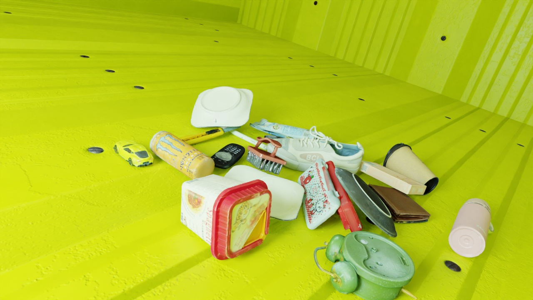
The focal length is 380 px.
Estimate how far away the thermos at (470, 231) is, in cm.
82.6
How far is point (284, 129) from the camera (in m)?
1.065
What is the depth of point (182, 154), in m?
0.772
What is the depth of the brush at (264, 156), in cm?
86.5
